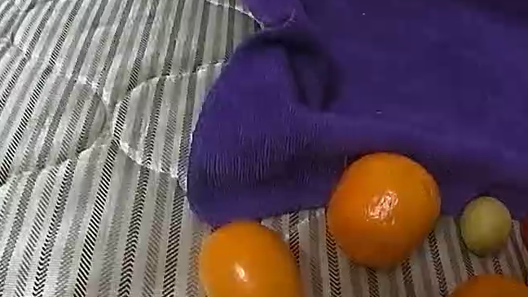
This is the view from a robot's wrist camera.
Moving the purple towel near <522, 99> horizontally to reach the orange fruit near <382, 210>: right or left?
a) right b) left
b
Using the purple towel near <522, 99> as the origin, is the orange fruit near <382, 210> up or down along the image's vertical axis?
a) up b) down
b
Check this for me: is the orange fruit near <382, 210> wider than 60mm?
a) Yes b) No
b
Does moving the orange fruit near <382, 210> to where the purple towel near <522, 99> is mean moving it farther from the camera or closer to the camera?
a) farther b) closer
a
